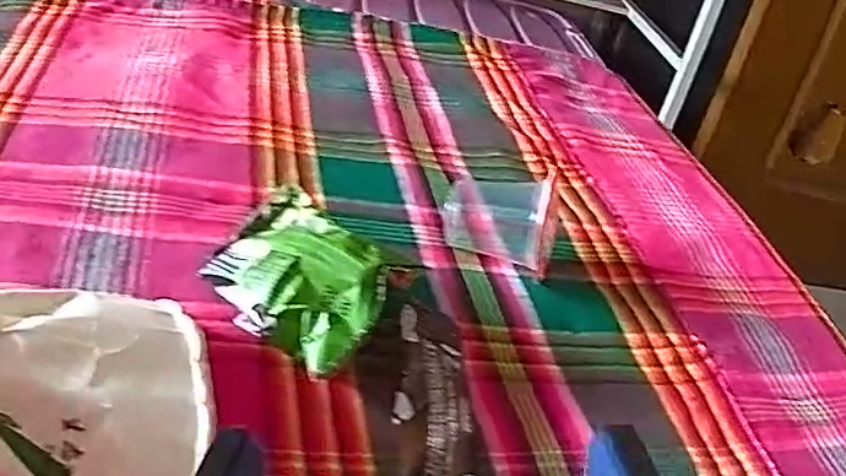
(1) Kindly provide the distance between the plaid-covered table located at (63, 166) and the dark wrapper located at (432, 422). Give it in mm.
Solution: 185 mm
(2) Before the grasp: does the crumpled green wrapper located at (308, 288) fit within a 100 mm grip aperture? True or false?
Solution: true
(3) Between the plaid-covered table and the white tissue pack, what's closest to the camera?
Solution: the white tissue pack
(4) Distance of the crumpled green wrapper located at (308, 288) relative to the white tissue pack located at (59, 399) in mm?
Solution: 88 mm
